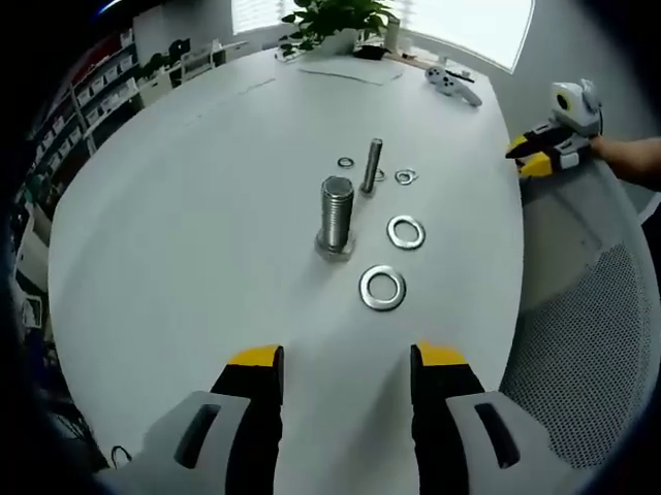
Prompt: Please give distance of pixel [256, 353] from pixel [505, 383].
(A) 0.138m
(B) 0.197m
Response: B

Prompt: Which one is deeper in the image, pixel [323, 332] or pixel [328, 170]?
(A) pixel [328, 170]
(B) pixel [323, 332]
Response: A

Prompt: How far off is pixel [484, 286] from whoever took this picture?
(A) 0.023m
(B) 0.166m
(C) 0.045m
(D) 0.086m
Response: B

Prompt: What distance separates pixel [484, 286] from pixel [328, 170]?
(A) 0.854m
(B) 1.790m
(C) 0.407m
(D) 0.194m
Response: D

